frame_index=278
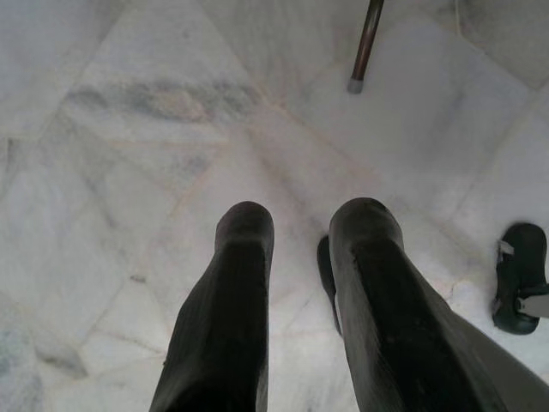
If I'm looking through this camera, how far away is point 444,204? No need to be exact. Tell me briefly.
In camera coordinates, point 444,204 has a depth of 610 millimetres.
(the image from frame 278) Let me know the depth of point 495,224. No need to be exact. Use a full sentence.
The estimated depth of point 495,224 from the camera is 604 millimetres.
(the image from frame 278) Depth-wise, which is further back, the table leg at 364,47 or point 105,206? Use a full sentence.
Measured from the camera, the farther of the table leg at 364,47 and point 105,206 is point 105,206.
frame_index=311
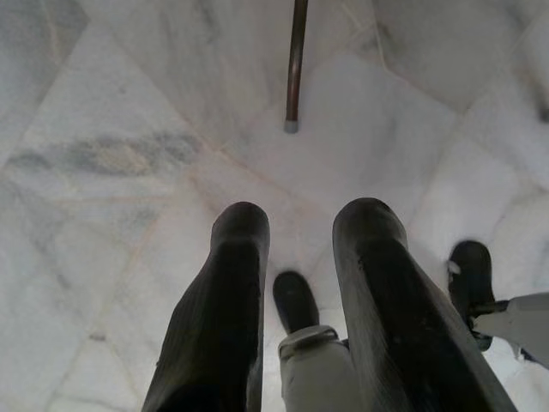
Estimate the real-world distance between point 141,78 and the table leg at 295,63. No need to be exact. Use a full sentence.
The distance separating point 141,78 and the table leg at 295,63 is roughly 305 millimetres.
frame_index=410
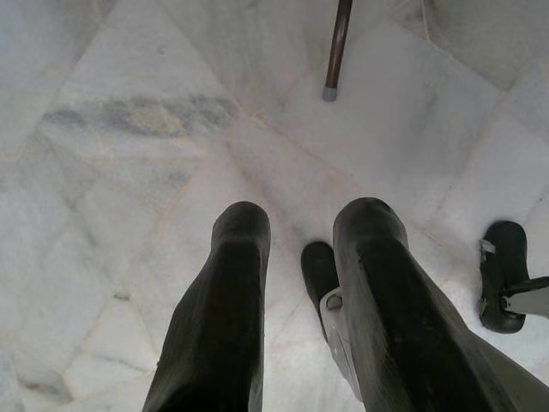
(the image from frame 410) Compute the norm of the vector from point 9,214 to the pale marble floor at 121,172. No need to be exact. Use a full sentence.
Going straight from point 9,214 to the pale marble floor at 121,172 covers 242 millimetres.
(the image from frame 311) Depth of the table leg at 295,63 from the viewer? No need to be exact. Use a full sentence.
Looking through the camera, the table leg at 295,63 is about 540 millimetres away.
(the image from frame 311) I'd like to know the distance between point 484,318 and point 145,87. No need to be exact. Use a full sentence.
The real-world distance between point 484,318 and point 145,87 is approximately 711 millimetres.
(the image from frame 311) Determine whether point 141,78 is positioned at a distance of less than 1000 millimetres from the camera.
Yes
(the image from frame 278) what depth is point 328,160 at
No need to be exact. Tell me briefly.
Point 328,160 has a depth from the camera of 619 millimetres.
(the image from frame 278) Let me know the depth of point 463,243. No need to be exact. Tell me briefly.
The camera sees point 463,243 at a depth of 611 millimetres.
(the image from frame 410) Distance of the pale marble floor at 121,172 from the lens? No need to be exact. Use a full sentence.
The pale marble floor at 121,172 appears at a camera distance of 650 millimetres.
